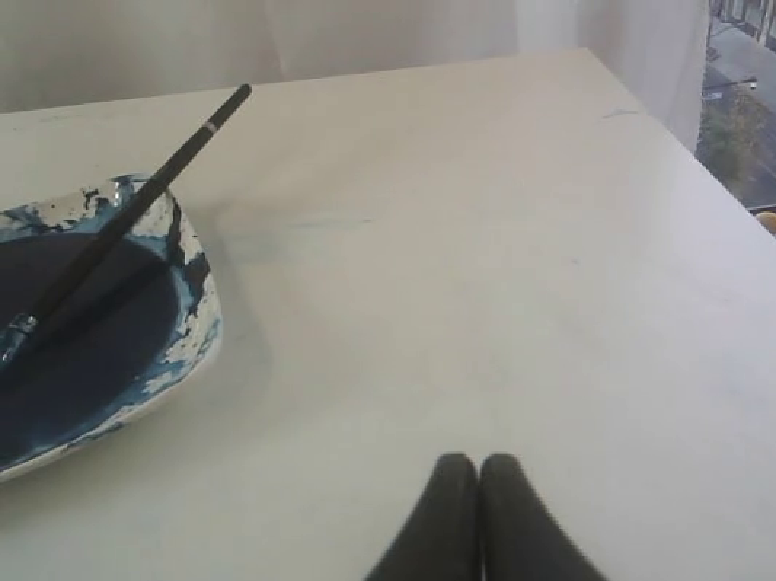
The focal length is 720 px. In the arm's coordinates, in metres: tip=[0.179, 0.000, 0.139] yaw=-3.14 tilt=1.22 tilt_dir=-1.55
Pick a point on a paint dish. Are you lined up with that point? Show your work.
Paint dish: pixel (140, 326)
Going straight down, the gripper lands: below the picture
Gap right in the picture ≈ -0.173 m
Gap up in the picture ≈ 0.212 m
Picture right, in the arm's axes = (cos(yaw), sin(yaw)) = (cos(-3.14), sin(-3.14)) = (-1.000, -0.002)
Picture up, in the arm's axes = (-sin(yaw), cos(yaw)) = (0.002, -1.000)
Move = gap right × picture right + gap up × picture up = -0.173 × (-1.000, -0.002) + 0.212 × (0.002, -1.000) = (0.173, -0.212) m
New position = tip + move = (0.179, 0.000) + (0.173, -0.212) = (0.352, -0.212) m
Distance to move = √(0.173² + (-0.212)²) = 0.274 m
Lined up (within 0.02 m)? 0.274 ≥ 0.02, so no
